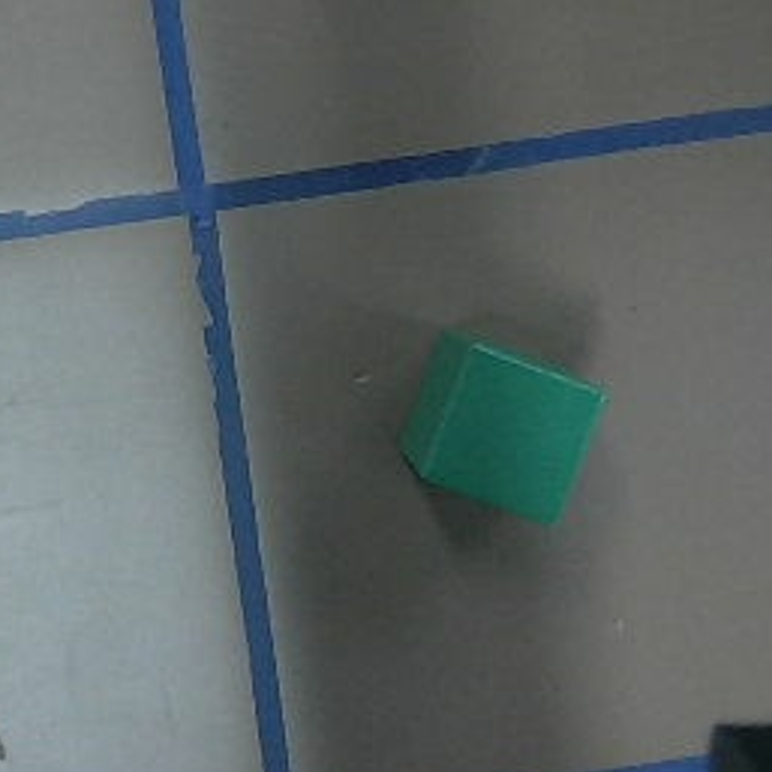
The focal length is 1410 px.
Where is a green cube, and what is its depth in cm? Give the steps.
Pixel: (500, 425)
Edges: (417, 397), (584, 457)
Size in the image = sqrt((584 - 417)**2 + (457 - 397)**2) = 177 px
True size ~ 6.0 cm
Distance from the camera = focal length * true size / size in the image = 1410 * 6.0 / 177 = 47.8 cm
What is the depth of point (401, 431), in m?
0.52
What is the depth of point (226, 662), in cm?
53.1
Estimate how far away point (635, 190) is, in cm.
51.0
